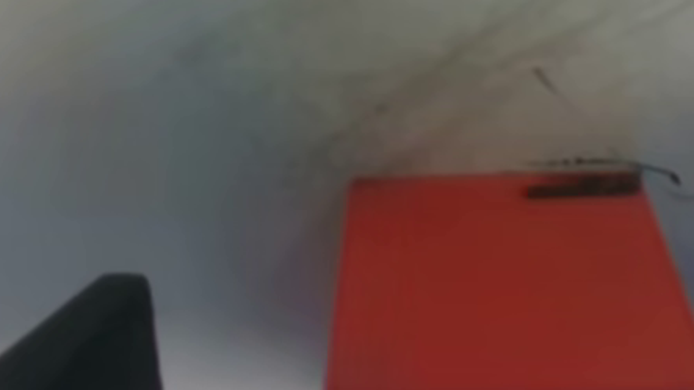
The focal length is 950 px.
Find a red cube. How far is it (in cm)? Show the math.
Position in the image: (513, 314)
Endpoints: (336, 309), (690, 309)
Size in pixels = 690 - 336 = 354 px
True size ≈ 4.0 cm
Depth = focal length × true size / size in pixels = 950 × 4.0 / 354 = 10.7 cm
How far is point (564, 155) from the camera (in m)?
0.131
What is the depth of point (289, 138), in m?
0.128
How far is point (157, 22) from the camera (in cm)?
11.9
